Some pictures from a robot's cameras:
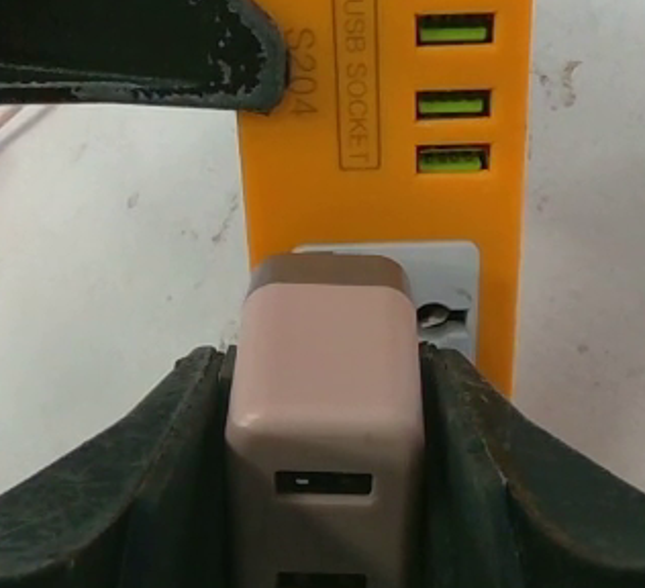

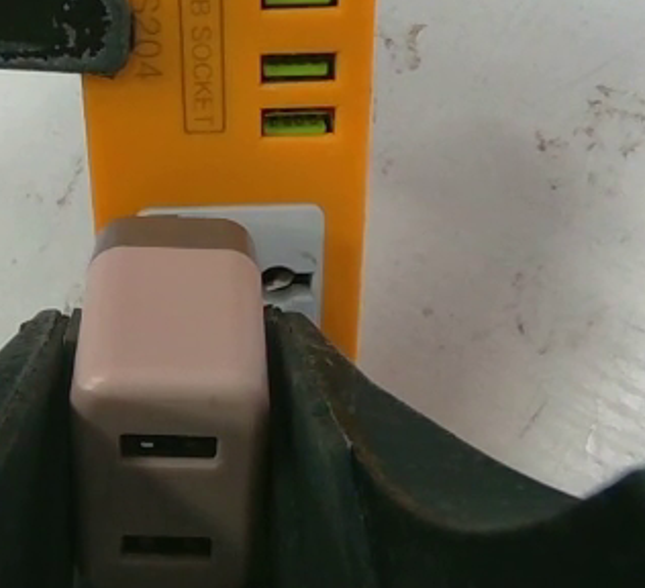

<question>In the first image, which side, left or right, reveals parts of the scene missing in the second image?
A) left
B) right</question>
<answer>A</answer>
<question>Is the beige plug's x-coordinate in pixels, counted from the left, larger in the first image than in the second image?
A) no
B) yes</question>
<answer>B</answer>
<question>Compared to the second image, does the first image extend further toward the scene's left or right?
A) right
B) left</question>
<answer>B</answer>
